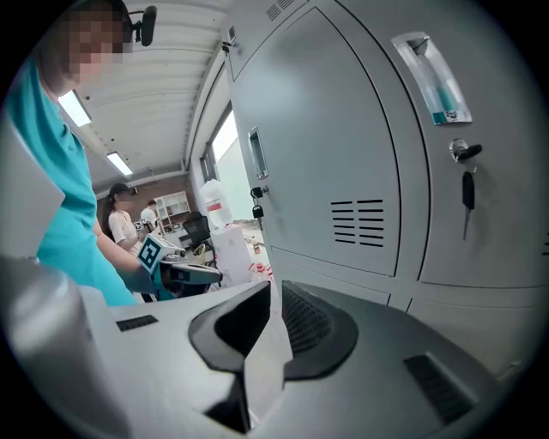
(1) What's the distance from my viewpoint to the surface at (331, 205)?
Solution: Around 17.3 centimeters.
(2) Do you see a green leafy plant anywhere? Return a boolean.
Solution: false
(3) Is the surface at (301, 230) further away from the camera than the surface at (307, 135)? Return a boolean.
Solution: true
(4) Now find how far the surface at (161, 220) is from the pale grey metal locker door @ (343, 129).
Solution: Looks like 490.4 centimeters.
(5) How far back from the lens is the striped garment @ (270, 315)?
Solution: I can't answer that: there isn't a striped garment in the photo.
